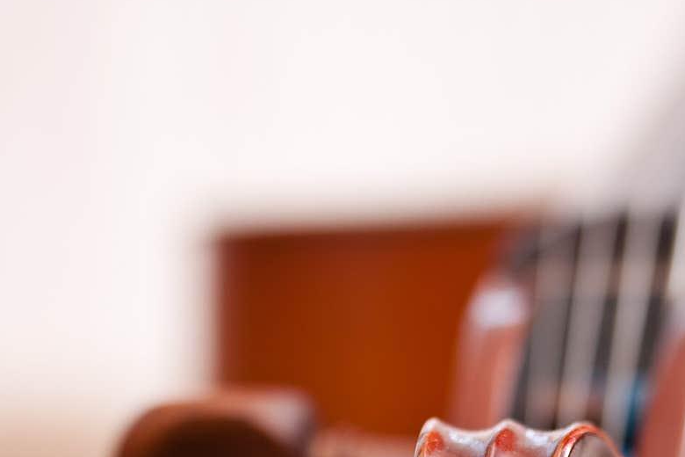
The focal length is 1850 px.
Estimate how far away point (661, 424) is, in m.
0.205
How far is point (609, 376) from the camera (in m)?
0.248
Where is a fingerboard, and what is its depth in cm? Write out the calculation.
Position in the image: (605, 312)
Edge pixels: (541, 427), (683, 207)
Apparent size = √((683 − 541)² + (427 − 207)²) = 262 px
True size ≈ 3.6 cm
Distance from the camera = focal length × true size / apparent size = 1850 × 3.6 / 262 = 25.4 cm
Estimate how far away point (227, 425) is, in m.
0.226
